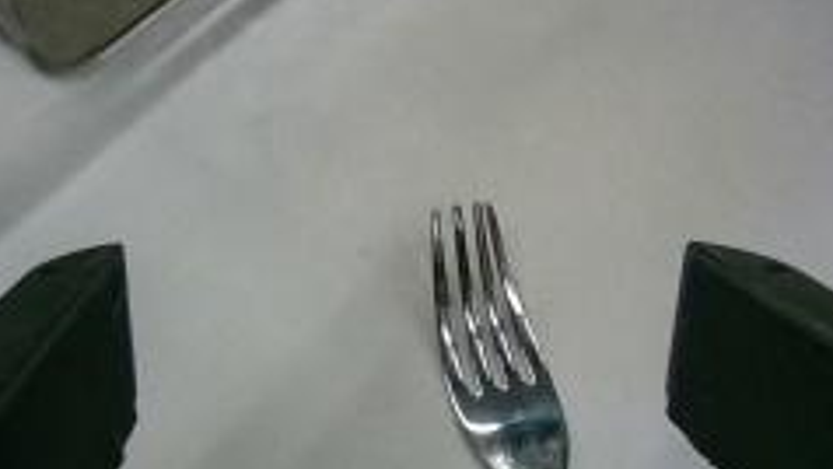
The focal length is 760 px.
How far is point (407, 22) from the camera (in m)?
0.229
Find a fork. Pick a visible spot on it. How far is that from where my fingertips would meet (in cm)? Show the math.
Where the fingertips would meet: at (407, 286), depth ≈ 11.4 cm
Fork: at (505, 400), depth ≈ 17.2 cm
Ahead = object depth − fingertip depth = 17.2 − 11.4 = 5.8 cm
Right of the fingertips ≈ 2.7 cm
Down from the fingertips ≈ 3.0 cm
Total distance = √(ahead² + right² + down²) = √(5.8² + 2.7² + 3.0²) = 7.1 cm
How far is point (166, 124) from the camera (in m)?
0.204
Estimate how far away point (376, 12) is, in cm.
22.9
